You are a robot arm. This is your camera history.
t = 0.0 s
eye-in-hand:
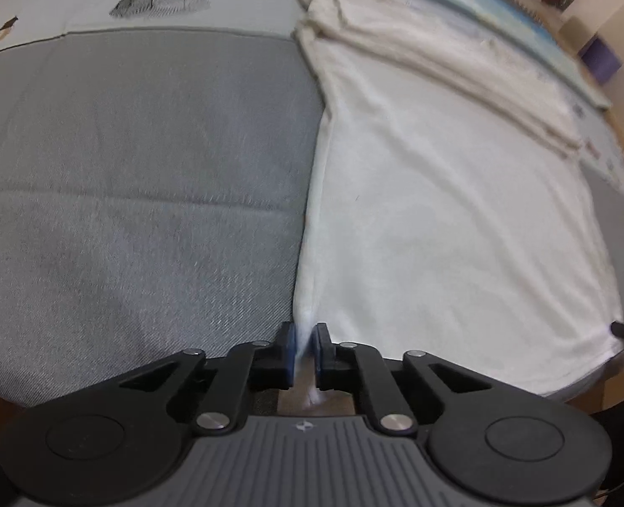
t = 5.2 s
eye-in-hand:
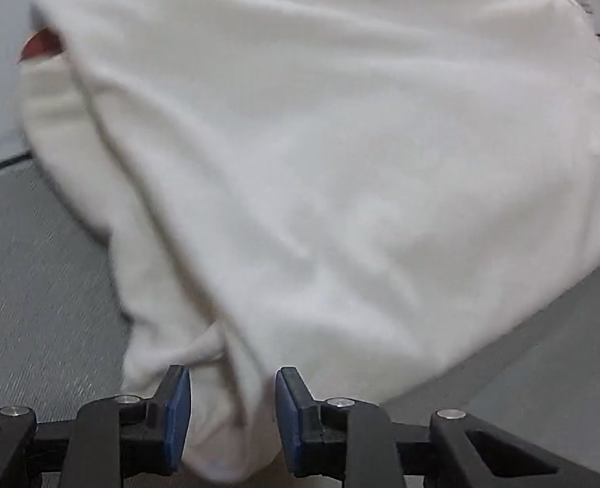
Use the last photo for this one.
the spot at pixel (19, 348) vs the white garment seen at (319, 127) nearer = spot at pixel (19, 348)
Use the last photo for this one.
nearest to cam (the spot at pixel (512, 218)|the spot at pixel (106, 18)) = spot at pixel (106, 18)
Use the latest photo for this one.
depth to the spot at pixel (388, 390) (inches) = 7
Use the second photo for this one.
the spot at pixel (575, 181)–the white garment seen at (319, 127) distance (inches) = 7
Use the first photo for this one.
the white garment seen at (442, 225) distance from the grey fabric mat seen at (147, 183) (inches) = 8
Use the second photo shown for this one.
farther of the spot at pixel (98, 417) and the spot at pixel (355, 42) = spot at pixel (355, 42)
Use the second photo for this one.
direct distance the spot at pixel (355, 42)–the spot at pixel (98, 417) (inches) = 9
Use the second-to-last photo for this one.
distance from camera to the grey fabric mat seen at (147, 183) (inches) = 7
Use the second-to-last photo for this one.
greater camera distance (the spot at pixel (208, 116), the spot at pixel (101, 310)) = spot at pixel (208, 116)
